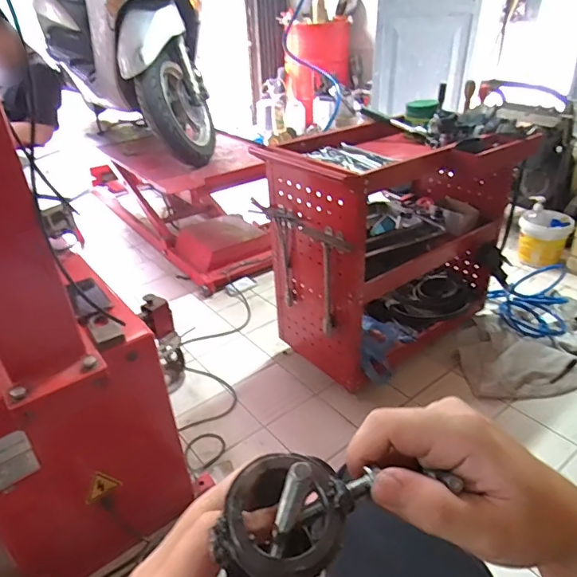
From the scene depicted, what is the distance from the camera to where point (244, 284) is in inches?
81.80

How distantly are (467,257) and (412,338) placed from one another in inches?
16.42

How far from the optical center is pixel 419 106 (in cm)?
146.9

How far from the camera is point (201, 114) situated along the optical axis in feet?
6.56

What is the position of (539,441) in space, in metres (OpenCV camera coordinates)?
(0.743, 0.453, 1.370)

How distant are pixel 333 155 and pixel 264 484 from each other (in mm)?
1218

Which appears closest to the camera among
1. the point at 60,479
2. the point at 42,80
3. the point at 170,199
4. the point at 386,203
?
the point at 60,479

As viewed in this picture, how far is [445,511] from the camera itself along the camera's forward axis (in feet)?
0.62

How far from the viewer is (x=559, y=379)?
1.47 metres

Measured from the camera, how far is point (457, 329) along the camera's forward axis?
5.394ft

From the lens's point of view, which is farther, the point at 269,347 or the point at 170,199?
the point at 170,199

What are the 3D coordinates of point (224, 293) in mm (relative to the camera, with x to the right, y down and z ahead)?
(-279, 23, 2019)

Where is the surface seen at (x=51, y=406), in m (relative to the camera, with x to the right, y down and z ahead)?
(-0.572, 0.286, 1.119)

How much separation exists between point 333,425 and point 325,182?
702 mm

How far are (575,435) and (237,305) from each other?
1.25 m

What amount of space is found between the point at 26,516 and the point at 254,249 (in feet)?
4.52

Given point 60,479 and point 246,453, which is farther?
point 246,453

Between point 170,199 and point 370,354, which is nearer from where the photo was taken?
point 370,354

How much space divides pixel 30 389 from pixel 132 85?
4.792 feet

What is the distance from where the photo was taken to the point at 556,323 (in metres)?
1.71

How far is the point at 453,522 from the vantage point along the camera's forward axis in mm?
189

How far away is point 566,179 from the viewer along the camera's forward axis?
7.042 ft

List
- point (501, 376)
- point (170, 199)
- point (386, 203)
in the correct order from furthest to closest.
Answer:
point (170, 199), point (386, 203), point (501, 376)
